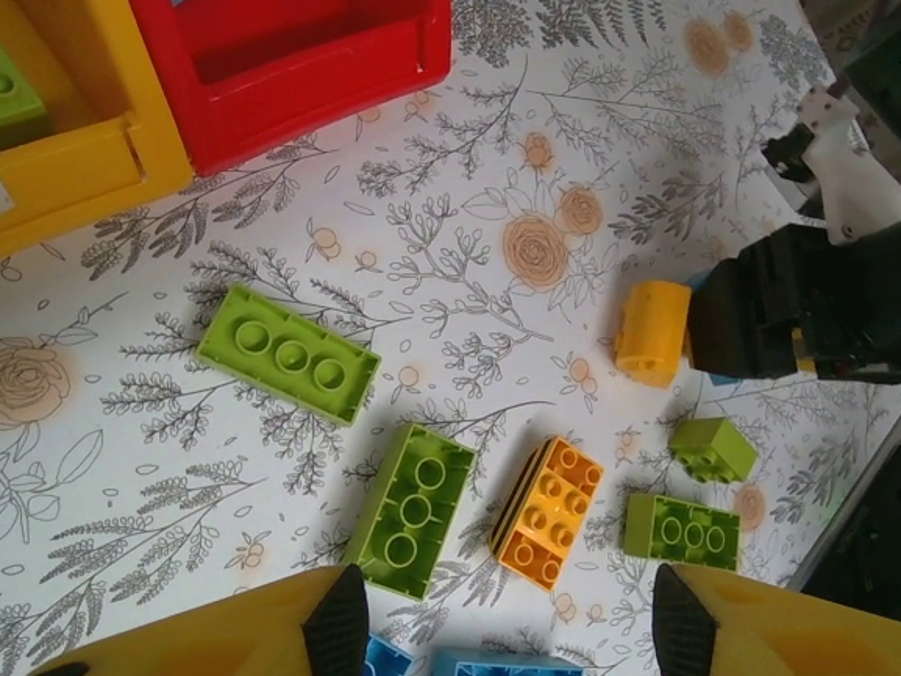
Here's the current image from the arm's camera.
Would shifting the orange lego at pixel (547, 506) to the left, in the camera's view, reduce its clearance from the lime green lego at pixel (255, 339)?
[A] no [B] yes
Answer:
B
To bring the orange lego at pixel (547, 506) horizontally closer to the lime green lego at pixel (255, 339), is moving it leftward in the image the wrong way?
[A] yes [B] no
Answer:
B
